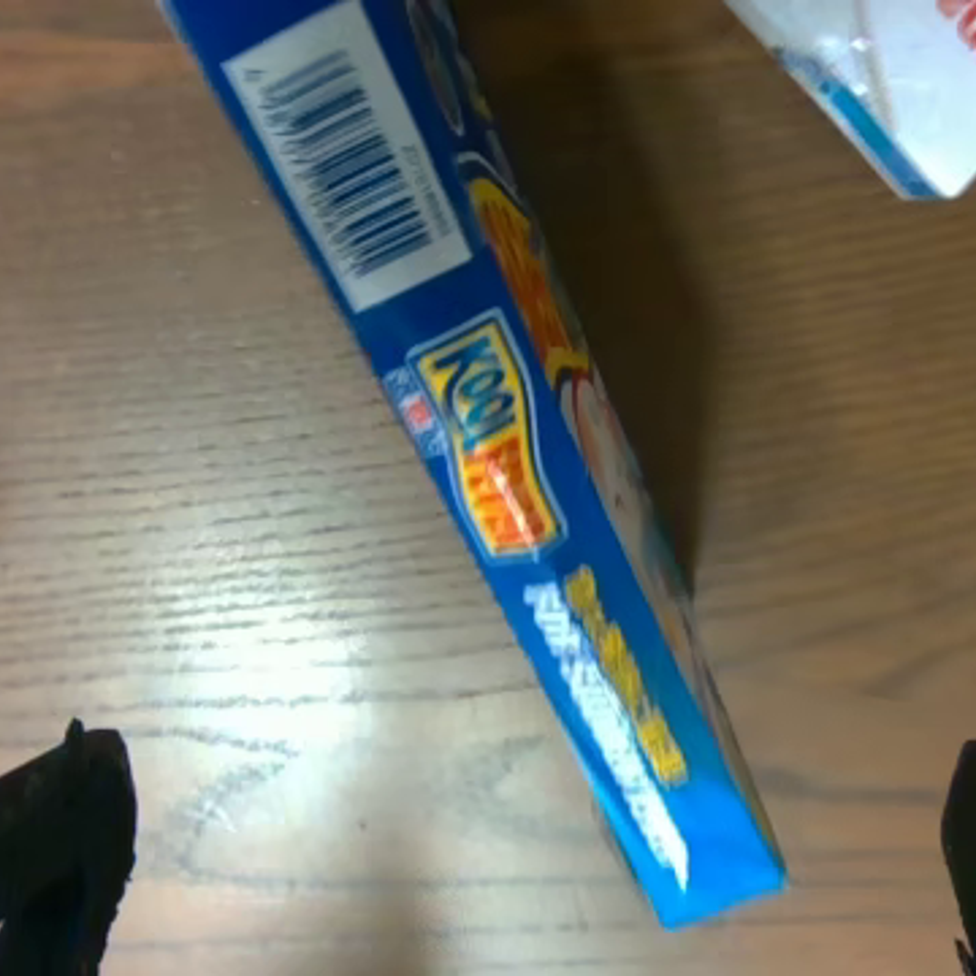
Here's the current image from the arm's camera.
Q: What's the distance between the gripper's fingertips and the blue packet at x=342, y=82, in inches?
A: Approx. 3.5 in
